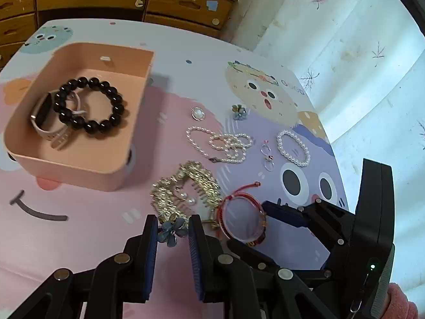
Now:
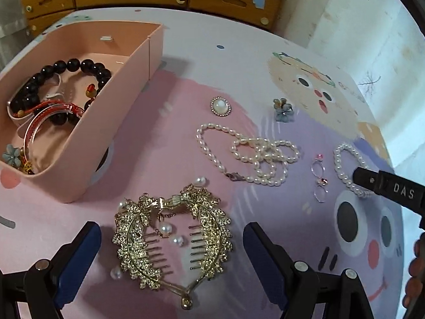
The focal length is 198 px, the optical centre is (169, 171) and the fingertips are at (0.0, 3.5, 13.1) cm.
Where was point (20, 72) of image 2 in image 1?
[37, 89]
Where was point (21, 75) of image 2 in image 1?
[38, 92]
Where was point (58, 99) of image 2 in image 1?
[85, 115]
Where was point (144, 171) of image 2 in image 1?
[160, 163]
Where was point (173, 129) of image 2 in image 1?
[171, 132]
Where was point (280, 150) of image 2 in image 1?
[240, 140]
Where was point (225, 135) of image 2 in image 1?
[204, 134]
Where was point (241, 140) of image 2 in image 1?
[214, 136]
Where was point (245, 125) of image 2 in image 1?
[215, 126]
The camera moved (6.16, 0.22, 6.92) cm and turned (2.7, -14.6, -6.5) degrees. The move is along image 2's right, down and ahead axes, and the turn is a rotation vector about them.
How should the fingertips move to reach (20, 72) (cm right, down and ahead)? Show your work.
Match in image 1: (37, 89)
Lens distortion: too large to triangulate
Depth by eye ≈ 13.8 cm
Right of the camera ≈ -15.1 cm
Down from the camera ≈ -9.9 cm
Offset = (right, down, depth) - fingertips = (-15.1, -9.9, 13.8) - (0.0, 3.5, 13.1) = (-15.1, -13.4, 0.7) cm
Between the fingers? no
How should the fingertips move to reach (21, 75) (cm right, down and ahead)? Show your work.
Match in image 1: (38, 92)
Lens distortion: too large to triangulate
Depth by eye ≈ 14.0 cm
Right of the camera ≈ -15.0 cm
Down from the camera ≈ -9.6 cm
Offset = (right, down, depth) - fingertips = (-15.0, -9.6, 14.0) - (0.0, 3.5, 13.1) = (-15.0, -13.1, 0.9) cm
Between the fingers? no
